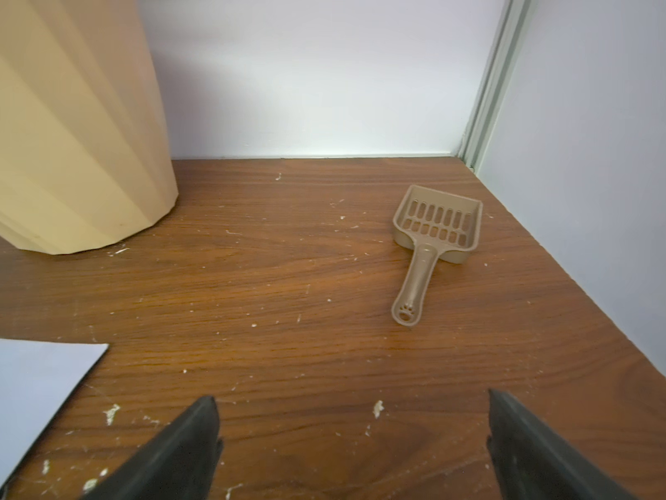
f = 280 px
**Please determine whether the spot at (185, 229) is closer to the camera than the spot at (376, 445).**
no

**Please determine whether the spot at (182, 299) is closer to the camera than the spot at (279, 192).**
yes

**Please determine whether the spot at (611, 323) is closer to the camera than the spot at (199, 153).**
yes

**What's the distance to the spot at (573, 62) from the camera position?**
33.0 centimetres

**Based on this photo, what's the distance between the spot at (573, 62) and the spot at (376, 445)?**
45.7 centimetres

